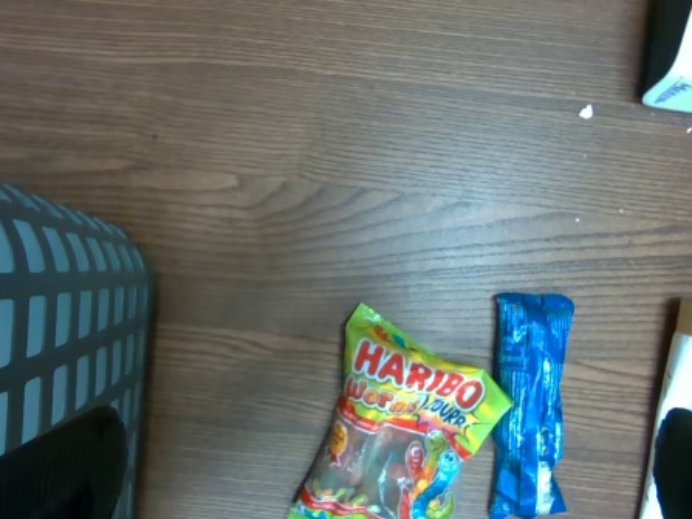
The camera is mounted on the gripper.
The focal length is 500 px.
does the camera sit more than 200 mm from point x=596, y=168 -> Yep.
Estimate depth: point x=658, y=510. -> 83 mm.
Find the distance between point x=89, y=134 and the camera. -> 416 mm.
Range to point x=276, y=247? -> 411 mm.
How much distance separates the camera from point x=426, y=244? -> 406 mm.
